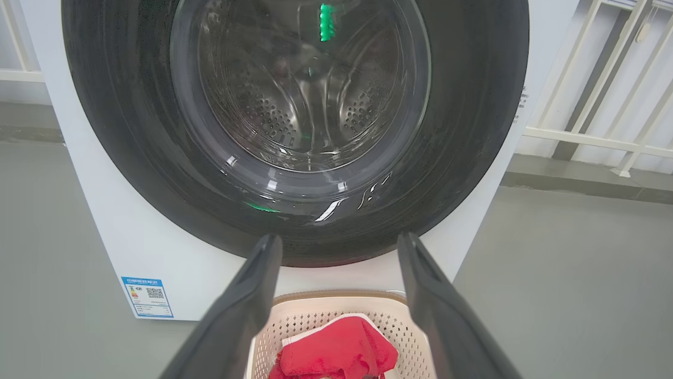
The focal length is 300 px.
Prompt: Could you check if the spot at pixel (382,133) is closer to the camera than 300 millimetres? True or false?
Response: False.

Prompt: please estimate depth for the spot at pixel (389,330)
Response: Approximately 519 millimetres.

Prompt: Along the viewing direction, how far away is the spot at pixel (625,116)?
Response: Approximately 1178 millimetres.

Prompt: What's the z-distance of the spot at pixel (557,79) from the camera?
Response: Approximately 1132 millimetres.

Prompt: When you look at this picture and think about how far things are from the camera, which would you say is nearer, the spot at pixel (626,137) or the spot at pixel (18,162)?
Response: The spot at pixel (18,162).

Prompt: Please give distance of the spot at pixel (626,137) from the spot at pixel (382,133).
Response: Approximately 1458 millimetres.

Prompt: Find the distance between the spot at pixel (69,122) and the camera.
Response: Approximately 329 millimetres.

